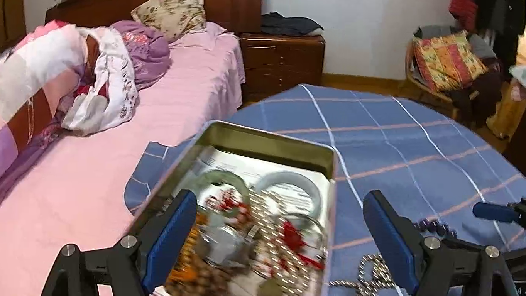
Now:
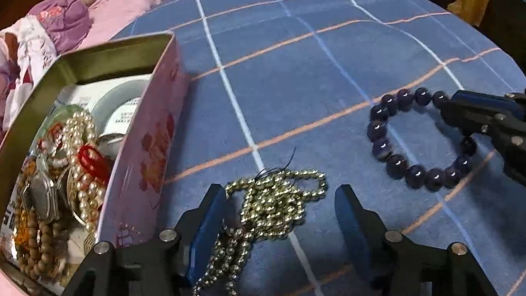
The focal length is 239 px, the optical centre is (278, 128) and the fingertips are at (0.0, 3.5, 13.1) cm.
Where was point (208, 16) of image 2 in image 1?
[332, 129]
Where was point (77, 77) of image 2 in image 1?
[219, 143]
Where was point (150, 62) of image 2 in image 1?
[289, 156]
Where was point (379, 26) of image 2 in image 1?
[445, 162]
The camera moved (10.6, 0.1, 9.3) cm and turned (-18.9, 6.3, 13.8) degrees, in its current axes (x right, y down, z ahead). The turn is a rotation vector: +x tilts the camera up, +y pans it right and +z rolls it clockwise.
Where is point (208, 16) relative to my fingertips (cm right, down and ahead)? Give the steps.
Same point in image 1: (332, 129)
Lens distortion: too large to triangulate
Depth by eye ~ 24.5 cm
Right of the camera ~ -8.2 cm
Down from the camera ~ -12.9 cm
Offset = (right, down, depth) - fingertips = (-8.2, -12.9, 24.5) - (0.0, 3.5, 13.1) = (-8.2, -16.4, 11.4) cm
Between the fingers? no
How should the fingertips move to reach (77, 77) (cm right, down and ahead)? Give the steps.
Same point in image 1: (219, 143)
Lens distortion: too large to triangulate
Depth by eye ~ 18.1 cm
Right of the camera ~ -21.4 cm
Down from the camera ~ -5.4 cm
Offset = (right, down, depth) - fingertips = (-21.4, -5.4, 18.1) - (0.0, 3.5, 13.1) = (-21.4, -8.9, 5.0) cm
Between the fingers? no
